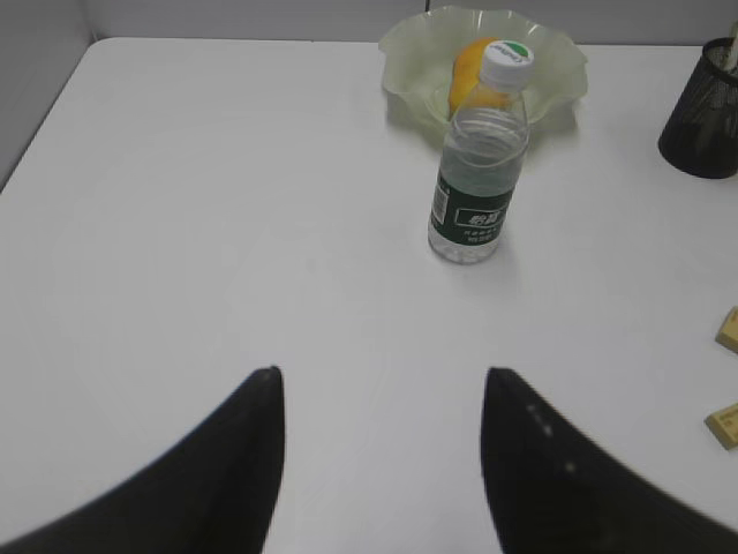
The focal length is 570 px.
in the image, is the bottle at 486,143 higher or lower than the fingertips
Higher.
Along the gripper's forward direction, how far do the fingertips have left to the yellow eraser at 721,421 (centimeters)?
~20 centimeters.
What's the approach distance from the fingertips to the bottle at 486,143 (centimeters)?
~28 centimeters.
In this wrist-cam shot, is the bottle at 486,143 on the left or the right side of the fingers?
Right.
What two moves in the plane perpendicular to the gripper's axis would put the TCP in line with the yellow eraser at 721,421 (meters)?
0.22 meters right, 0.15 meters down.
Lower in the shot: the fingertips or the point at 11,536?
The point at 11,536.
